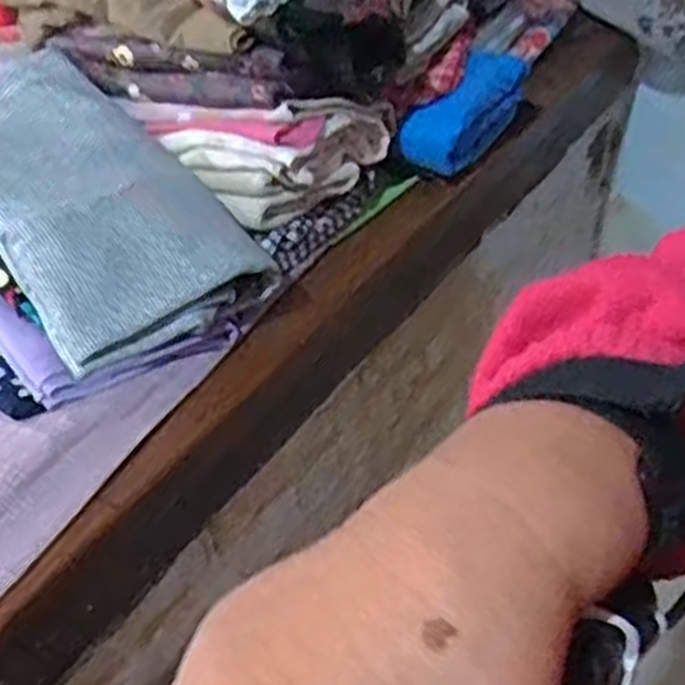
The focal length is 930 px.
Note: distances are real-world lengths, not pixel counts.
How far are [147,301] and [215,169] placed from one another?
15.0 cm

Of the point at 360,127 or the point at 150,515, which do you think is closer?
the point at 150,515

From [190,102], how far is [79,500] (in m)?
0.350

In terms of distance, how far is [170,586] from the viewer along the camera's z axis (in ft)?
2.431

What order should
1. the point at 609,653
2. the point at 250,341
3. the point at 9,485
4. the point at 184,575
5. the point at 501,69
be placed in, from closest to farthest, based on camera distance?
the point at 609,653
the point at 9,485
the point at 250,341
the point at 184,575
the point at 501,69

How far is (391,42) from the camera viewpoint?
787 mm

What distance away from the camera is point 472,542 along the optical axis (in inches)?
8.63

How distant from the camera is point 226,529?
784 millimetres

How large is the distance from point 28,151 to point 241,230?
0.168m

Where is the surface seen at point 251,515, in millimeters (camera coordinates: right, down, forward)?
(-79, 152, 804)

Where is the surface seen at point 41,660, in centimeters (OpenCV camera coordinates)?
(-17.9, 18.8, 54.0)

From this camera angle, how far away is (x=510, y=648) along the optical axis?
0.684 feet

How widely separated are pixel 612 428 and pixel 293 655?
0.103 meters

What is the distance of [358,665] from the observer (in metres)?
0.206

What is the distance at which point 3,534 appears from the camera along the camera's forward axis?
20.23 inches

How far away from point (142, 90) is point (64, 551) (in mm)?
400

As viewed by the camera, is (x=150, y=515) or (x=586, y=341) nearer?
(x=586, y=341)

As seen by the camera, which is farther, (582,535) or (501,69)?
(501,69)

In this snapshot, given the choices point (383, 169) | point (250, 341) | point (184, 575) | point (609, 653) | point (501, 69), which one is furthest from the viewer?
point (501, 69)

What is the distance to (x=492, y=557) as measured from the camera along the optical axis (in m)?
0.217

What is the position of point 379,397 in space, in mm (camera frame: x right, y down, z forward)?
(40, 59, 982)

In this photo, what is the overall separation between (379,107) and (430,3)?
139mm

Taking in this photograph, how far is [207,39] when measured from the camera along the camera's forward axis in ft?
2.381
